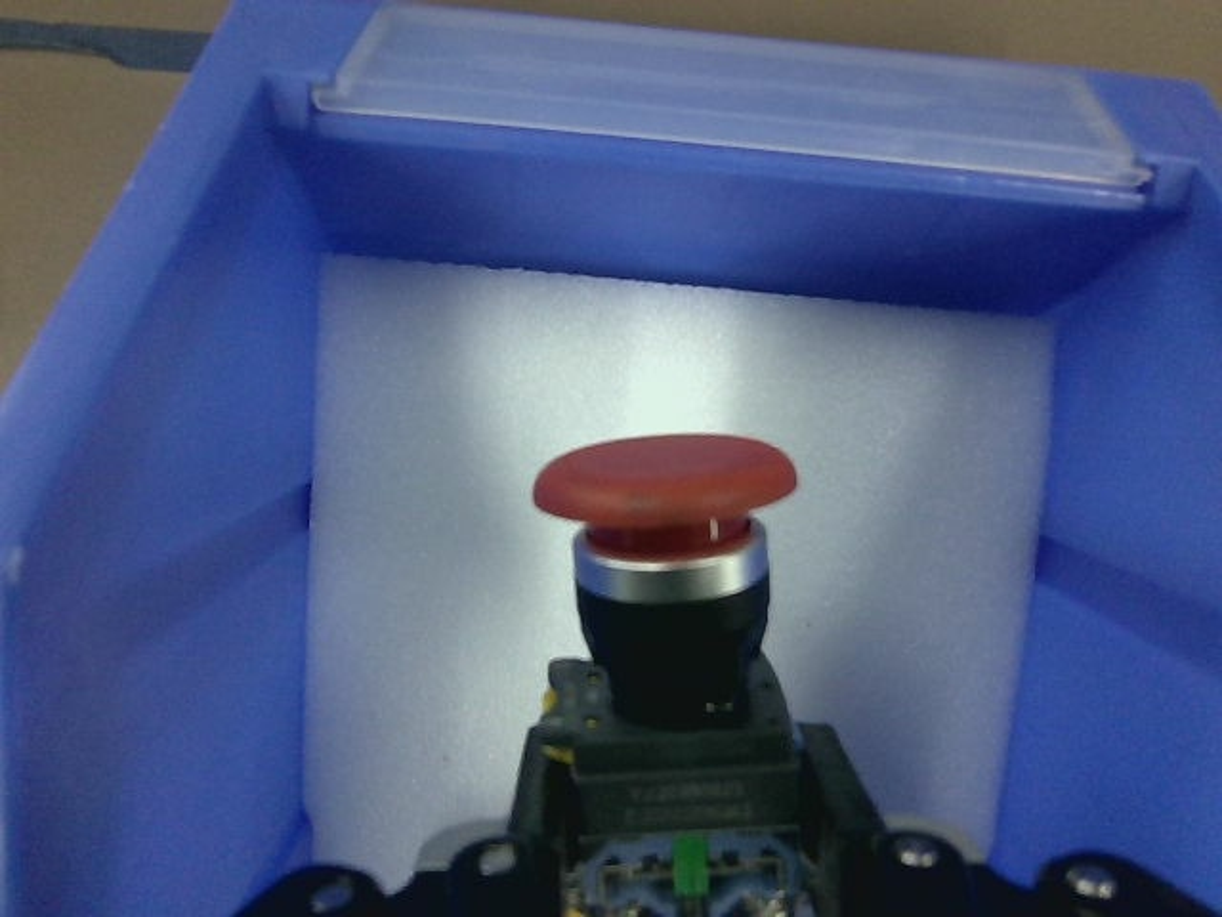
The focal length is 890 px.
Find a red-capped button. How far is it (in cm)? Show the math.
Location: (652, 495)
Opposite edges: (537, 503), (794, 486)
Apparent size = √((794 - 537)² + (503 - 486)²) = 258 px
True size ≈ 4.1 cm
Depth = focal length · true size / apparent size = 890 · 4.1 / 258 = 14.1 cm
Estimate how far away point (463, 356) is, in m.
0.206
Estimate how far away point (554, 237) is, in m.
0.191
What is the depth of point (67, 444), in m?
0.110
